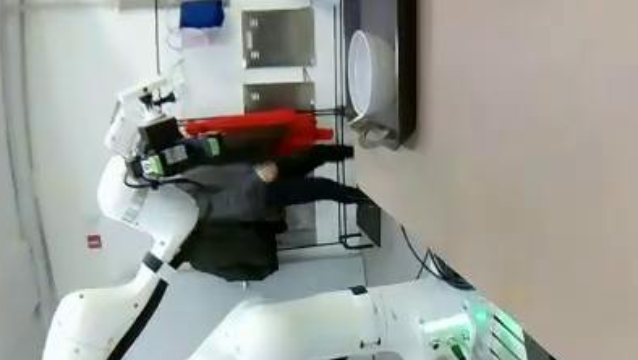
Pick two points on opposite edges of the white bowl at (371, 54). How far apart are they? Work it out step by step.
Real size ≈ 10.2 cm
Edge pixels: (371, 34), (371, 112)
Apparent size = 112 − 34 = 78 px
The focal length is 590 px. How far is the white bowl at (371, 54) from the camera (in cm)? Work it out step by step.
Distance = focal length × real size / apparent size = 590 × 10.2 / 78 = 77.2 cm
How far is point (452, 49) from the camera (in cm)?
60.1
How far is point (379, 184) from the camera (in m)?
0.948
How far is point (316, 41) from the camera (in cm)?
459.5
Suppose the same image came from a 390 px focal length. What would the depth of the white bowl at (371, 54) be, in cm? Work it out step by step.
Distance = focal length × real size / apparent size = 390 × 10.2 / 78 = 51.0 cm
